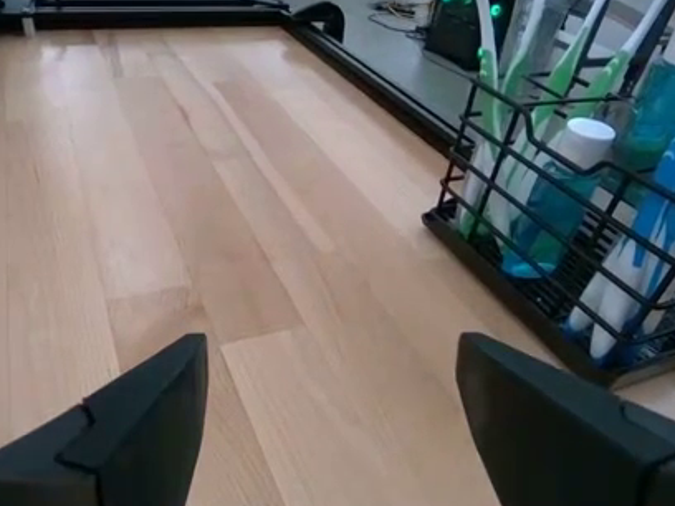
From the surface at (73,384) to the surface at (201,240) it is 12cm.
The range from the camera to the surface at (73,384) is 23cm.
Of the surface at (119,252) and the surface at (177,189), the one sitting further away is the surface at (177,189).
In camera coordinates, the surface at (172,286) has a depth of 29cm.
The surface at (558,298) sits 30cm from the camera.
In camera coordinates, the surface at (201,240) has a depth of 32cm.
